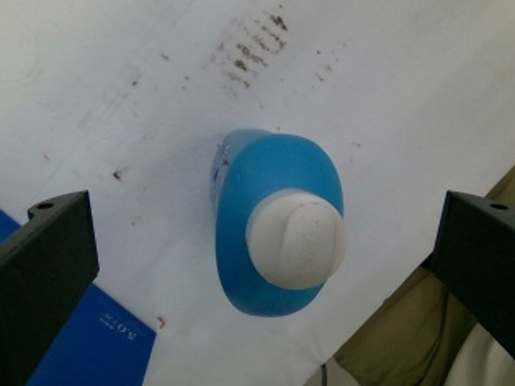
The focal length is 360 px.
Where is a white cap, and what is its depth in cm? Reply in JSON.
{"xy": [296, 226], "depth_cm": 10.8}
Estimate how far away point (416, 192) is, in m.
0.311
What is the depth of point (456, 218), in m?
0.091
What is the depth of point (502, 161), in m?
0.311
